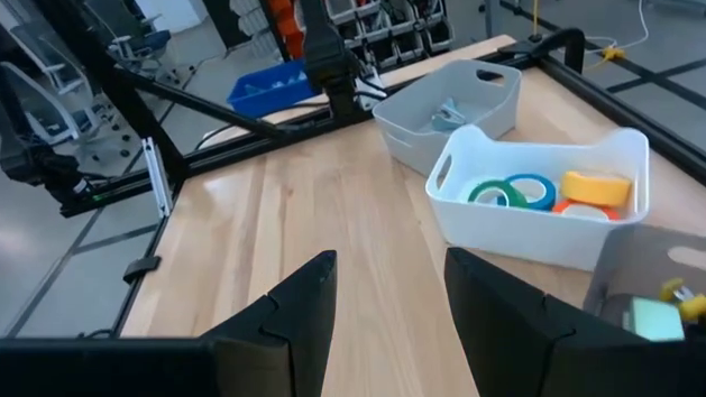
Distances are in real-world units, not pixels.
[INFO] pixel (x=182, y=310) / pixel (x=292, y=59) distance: 241.7 cm.
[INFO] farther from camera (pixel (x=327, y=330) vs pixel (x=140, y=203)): Pixel (x=140, y=203).
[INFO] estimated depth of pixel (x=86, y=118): 316.2 cm.
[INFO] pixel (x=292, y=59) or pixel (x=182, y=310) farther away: Pixel (x=292, y=59).
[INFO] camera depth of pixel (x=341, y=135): 69.4 cm.
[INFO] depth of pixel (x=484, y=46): 79.3 cm.
